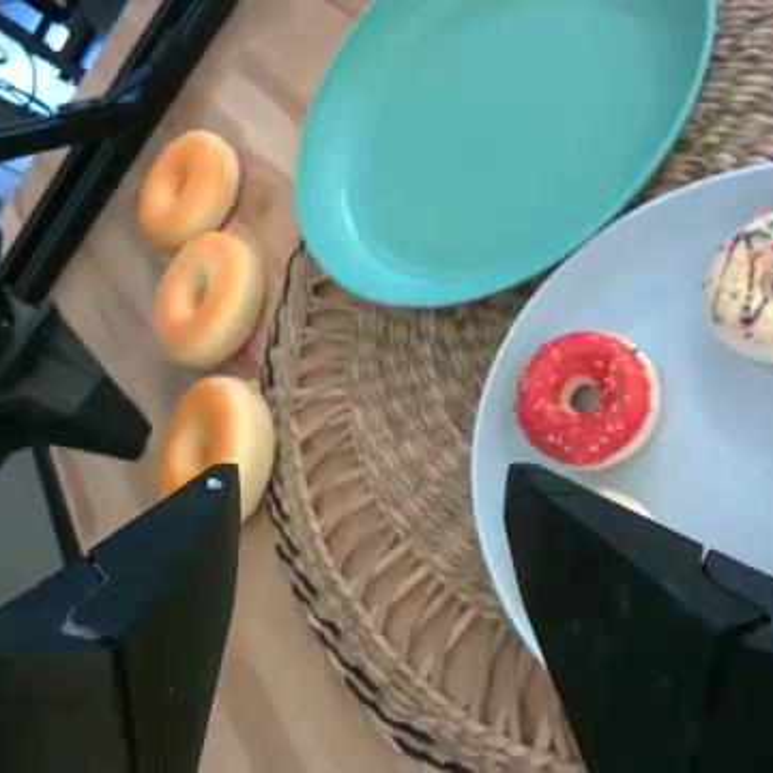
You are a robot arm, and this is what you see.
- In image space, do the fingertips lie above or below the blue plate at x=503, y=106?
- Below
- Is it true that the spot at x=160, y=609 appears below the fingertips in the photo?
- Yes
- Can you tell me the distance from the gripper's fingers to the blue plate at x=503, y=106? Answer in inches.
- Around 10.7 inches
